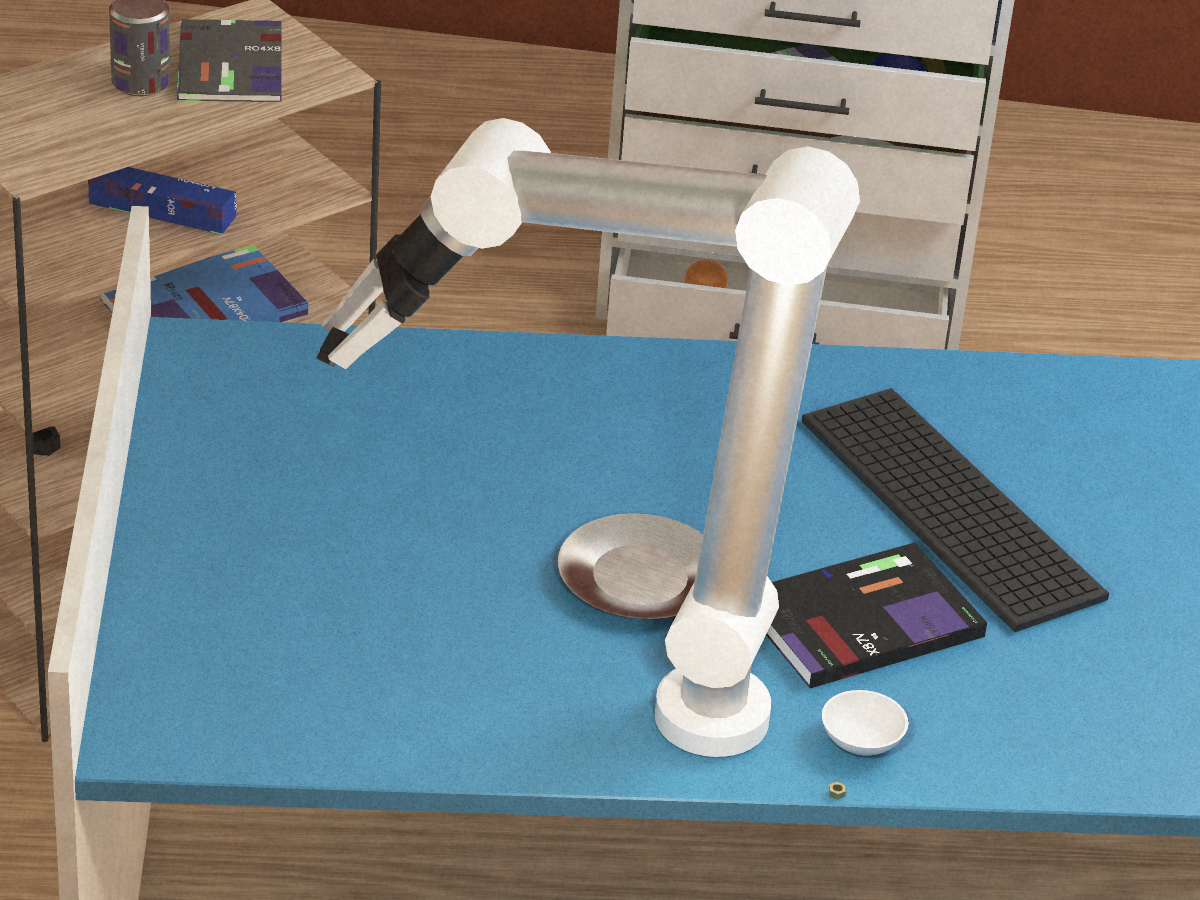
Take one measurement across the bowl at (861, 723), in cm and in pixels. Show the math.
Actual size ≈ 8.8 cm
Edge pixels: (823, 723), (907, 723)
Apparent size = 907 - 823 = 84 px
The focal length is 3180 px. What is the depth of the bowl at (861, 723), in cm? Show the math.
Distance = focal length × actual size / apparent size = 3180 × 8.8 / 84 = 333.1 cm
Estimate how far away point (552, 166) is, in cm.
309.5
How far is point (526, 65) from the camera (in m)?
5.827
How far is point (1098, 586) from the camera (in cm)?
357.5
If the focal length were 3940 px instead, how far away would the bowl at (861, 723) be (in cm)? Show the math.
Distance = focal length × actual size / apparent size = 3940 × 8.8 / 84 = 412.8 cm
